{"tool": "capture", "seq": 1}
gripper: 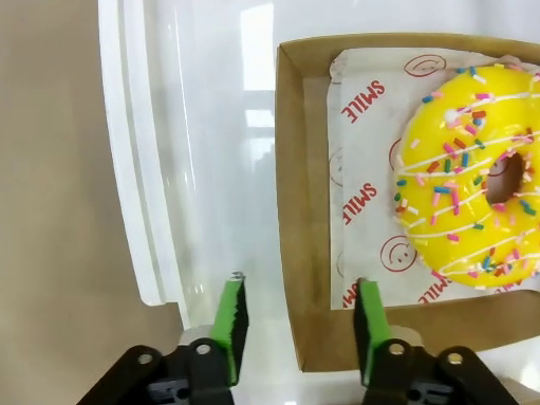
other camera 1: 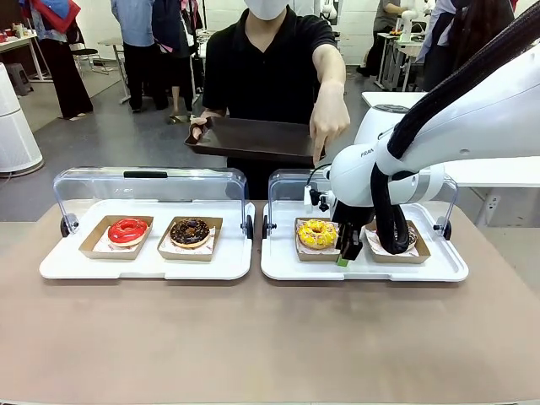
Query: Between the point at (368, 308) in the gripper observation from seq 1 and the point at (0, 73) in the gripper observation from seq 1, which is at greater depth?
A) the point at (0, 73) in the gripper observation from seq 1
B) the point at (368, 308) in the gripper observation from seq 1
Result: A
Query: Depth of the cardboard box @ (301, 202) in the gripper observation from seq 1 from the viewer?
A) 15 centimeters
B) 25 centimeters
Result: A
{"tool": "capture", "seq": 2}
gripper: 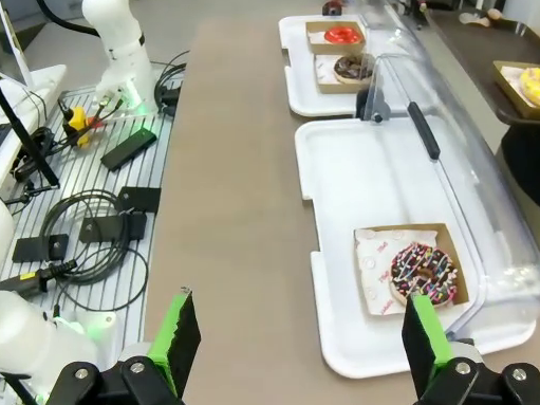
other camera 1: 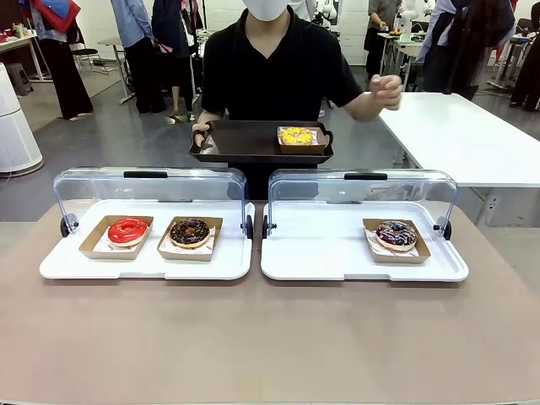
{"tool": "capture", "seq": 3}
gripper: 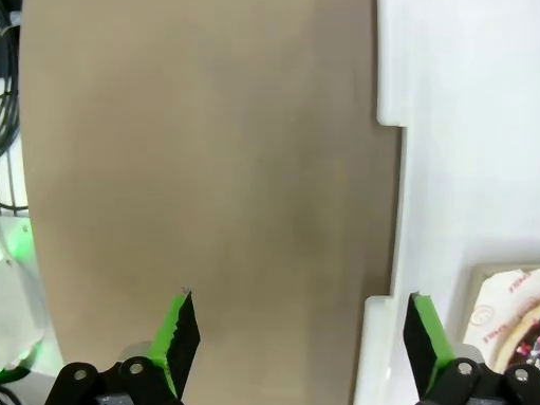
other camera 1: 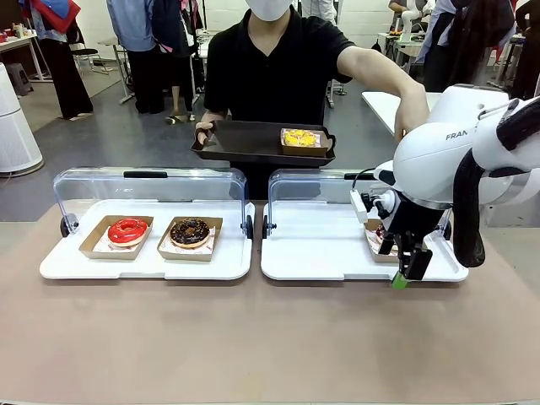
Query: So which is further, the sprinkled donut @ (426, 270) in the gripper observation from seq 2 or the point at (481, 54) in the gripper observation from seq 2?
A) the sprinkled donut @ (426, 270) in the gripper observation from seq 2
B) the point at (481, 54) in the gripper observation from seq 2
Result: B
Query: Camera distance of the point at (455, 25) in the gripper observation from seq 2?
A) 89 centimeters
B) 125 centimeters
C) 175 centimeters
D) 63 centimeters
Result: D
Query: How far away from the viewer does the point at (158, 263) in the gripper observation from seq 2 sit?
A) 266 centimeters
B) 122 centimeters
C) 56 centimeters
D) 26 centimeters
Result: C
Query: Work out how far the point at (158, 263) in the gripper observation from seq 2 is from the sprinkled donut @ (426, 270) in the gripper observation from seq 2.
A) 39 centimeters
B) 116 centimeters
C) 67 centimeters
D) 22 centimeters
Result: A
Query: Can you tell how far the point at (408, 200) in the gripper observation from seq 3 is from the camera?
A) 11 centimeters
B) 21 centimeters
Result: B
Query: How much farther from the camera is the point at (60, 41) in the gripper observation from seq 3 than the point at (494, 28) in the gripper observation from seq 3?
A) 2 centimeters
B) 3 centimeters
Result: B
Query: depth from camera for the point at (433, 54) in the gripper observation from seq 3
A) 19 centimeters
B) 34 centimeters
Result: A
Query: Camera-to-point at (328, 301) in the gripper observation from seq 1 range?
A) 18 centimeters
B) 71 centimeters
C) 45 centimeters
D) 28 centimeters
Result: A
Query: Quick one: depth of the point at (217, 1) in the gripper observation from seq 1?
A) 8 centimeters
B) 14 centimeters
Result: B
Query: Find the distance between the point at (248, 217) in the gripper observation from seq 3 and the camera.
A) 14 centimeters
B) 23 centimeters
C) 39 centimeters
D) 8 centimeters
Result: B
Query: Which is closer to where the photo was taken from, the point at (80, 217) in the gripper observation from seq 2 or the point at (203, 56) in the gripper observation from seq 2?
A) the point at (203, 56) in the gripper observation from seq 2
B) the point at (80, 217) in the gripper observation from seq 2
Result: B
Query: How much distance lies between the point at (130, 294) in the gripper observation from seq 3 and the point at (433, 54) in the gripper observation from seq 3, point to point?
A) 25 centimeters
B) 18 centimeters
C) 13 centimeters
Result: A
